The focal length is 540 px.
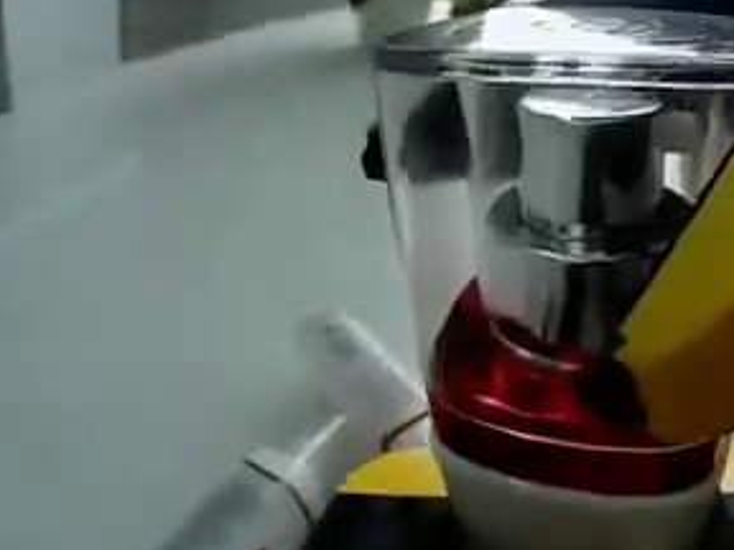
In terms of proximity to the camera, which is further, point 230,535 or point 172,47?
point 172,47

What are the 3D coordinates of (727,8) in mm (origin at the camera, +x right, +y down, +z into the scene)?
(69, -54, 80)

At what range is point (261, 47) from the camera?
1.035 m

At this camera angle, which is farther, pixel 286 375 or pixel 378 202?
pixel 378 202

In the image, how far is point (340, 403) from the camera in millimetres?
200

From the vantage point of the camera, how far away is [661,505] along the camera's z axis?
62 millimetres

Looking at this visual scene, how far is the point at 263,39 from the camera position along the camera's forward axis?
1.119m

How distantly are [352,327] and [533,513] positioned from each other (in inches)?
7.00

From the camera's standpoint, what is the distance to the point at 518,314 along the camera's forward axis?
0.063 m

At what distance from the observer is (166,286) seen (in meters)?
0.331

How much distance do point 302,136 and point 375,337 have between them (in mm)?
323

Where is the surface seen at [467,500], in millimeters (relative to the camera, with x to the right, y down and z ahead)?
(14, 36, 79)

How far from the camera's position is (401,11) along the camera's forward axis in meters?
0.840

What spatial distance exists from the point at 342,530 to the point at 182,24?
3.160 metres

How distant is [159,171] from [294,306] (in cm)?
27.3

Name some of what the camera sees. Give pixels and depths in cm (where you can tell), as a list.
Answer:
- white table (26, 327)
- pump bottle (561, 352): 6.1 cm
- clear tube (243, 518)

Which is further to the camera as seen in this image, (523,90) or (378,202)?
(378,202)

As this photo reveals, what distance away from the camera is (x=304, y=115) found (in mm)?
601
